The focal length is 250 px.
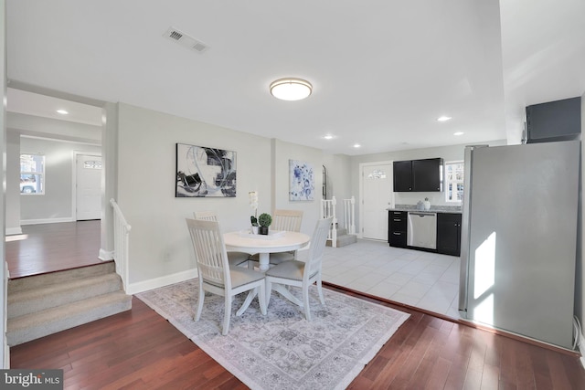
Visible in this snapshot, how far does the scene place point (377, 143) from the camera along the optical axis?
5430 millimetres

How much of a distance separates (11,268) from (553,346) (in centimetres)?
518

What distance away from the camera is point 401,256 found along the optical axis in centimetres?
503

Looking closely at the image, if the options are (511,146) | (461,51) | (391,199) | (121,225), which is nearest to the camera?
(461,51)

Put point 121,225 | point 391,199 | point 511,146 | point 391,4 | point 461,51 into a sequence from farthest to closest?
1. point 391,199
2. point 121,225
3. point 511,146
4. point 461,51
5. point 391,4

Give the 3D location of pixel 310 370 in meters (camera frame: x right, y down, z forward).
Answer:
(0.13, 1.25, 1.77)

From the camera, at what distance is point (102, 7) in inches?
59.5

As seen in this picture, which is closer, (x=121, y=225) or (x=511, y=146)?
(x=511, y=146)

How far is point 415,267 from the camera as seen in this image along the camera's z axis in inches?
169

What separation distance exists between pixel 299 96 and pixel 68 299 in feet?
10.1

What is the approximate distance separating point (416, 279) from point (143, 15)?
418 cm

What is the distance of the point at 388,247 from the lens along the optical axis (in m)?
5.90

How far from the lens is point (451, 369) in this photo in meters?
1.80

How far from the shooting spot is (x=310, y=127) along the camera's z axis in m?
4.08

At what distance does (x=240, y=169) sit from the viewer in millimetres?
4312

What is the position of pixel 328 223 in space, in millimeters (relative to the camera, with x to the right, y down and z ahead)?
(374, 293, 2574)

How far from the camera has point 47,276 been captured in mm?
2539

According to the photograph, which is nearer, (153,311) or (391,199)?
(153,311)

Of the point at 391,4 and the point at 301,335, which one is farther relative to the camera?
the point at 301,335

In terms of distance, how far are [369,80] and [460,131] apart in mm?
2850

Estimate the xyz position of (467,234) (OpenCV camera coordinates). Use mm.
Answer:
(1788, 401, 2541)

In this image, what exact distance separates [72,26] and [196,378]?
8.32 feet

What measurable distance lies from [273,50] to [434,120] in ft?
9.29
